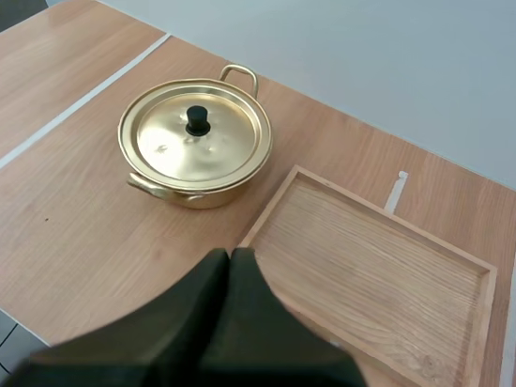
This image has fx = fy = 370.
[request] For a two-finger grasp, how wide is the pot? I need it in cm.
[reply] 16.3 cm
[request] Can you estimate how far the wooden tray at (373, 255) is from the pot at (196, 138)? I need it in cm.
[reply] 24.0 cm
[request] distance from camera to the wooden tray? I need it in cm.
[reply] 41.6 cm
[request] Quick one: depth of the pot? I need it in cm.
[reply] 40.2 cm
